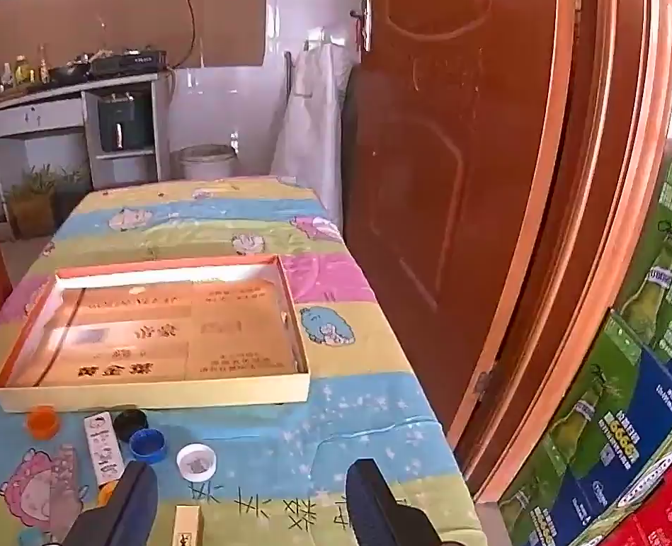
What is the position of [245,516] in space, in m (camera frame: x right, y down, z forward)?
(-0.061, 0.173, 0.270)

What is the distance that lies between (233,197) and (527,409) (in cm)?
68.3

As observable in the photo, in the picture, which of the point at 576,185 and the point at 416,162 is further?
the point at 416,162

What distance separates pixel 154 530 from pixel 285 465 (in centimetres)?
11.5

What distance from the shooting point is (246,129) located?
228.9 centimetres

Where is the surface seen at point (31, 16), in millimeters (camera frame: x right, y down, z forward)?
(-1520, -1539, 1650)

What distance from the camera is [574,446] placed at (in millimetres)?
644

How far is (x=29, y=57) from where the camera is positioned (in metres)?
1.749

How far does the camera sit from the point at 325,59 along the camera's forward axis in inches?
63.94

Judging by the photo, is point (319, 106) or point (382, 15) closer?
point (382, 15)

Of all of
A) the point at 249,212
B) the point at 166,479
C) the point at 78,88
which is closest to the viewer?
the point at 166,479

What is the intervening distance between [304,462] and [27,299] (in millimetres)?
439

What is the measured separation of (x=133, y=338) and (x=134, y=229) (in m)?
0.320

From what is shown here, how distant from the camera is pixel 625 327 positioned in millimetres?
566

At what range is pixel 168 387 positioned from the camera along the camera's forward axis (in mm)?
339

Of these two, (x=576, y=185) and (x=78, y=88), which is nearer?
(x=576, y=185)

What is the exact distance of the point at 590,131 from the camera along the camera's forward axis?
1.781ft

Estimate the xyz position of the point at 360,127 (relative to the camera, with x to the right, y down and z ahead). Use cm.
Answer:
(9.0, -47.1, 135.5)

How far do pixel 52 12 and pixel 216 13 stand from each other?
2.953ft

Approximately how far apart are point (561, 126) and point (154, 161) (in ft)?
6.030

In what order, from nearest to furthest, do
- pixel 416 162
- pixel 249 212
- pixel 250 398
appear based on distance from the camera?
1. pixel 250 398
2. pixel 249 212
3. pixel 416 162

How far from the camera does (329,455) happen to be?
330 mm

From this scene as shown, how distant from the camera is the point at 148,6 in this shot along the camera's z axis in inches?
72.70
